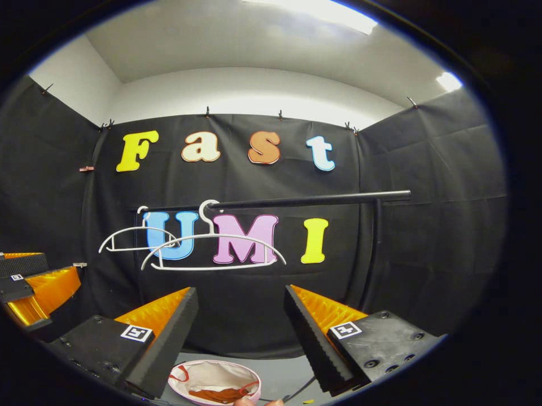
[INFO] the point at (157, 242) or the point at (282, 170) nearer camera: the point at (157, 242)
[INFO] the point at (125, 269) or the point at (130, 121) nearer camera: the point at (125, 269)
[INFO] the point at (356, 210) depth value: 44.6 inches
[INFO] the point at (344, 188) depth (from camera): 45.1 inches
